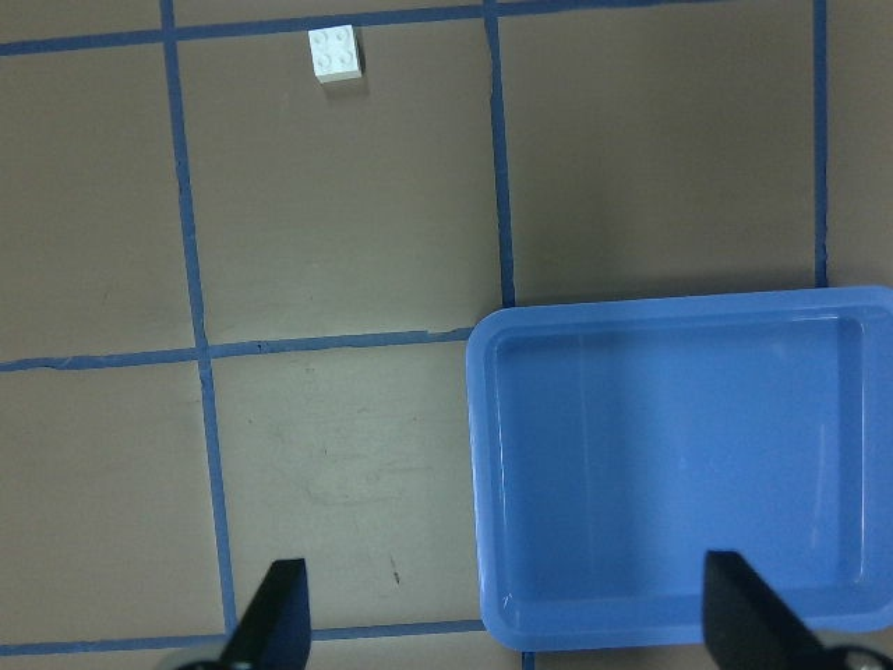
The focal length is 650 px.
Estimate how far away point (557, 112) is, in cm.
48.6
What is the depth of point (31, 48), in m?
0.482
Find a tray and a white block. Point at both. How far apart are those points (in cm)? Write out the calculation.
Tray: pixel (649, 433), depth ≈ 50.6 cm
White block: pixel (332, 45), depth ≈ 46.3 cm
Difference across the image ≈ 37.2 cm
Depth difference = 50.6 − 46.3 = 4.3 cm
Total distance = √(difference across the image² + depth difference²) = √(37.2² + 4.3²) = 37.4 cm
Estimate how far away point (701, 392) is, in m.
0.503
